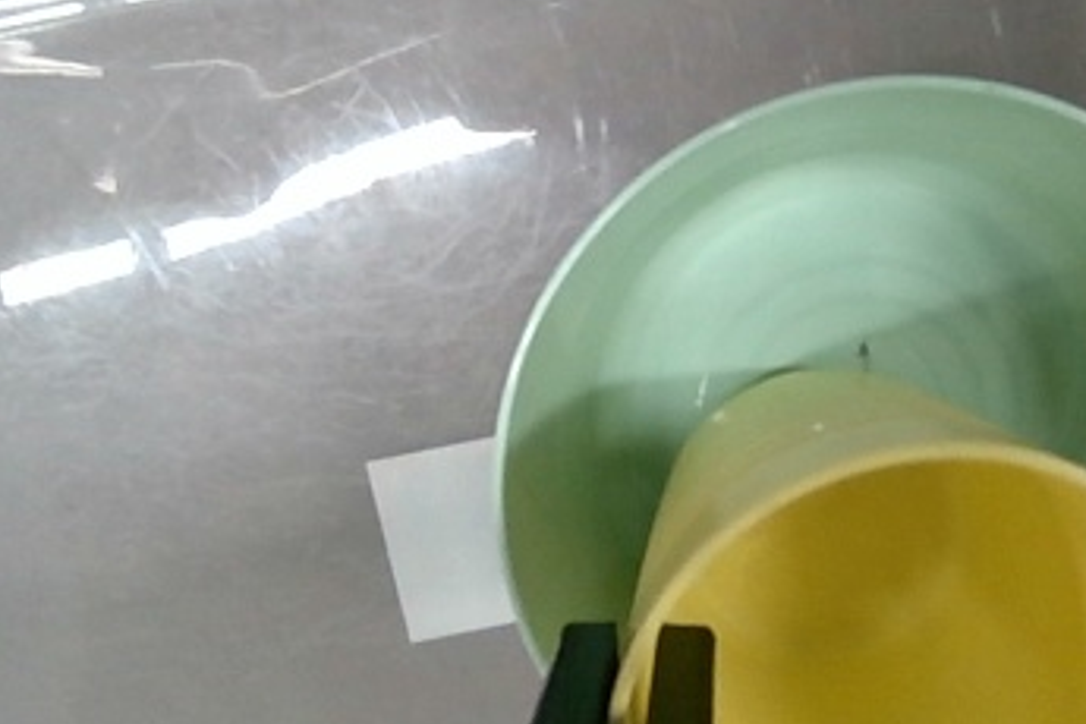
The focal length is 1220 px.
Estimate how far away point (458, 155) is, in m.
0.212
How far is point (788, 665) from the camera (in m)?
0.215
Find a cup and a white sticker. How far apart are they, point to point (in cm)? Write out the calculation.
Cup: pixel (939, 609), depth: about 21.3 cm
White sticker: pixel (435, 492), depth: about 22.1 cm
Offset across the image: about 9.2 cm
Depth offset = 22.1 - 21.3 = 0.8 cm
Total distance = sqrt(offset across the image^2 + depth offset^2) = sqrt(9.2^2 + 0.8^2) = 9.2 cm
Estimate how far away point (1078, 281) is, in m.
0.212
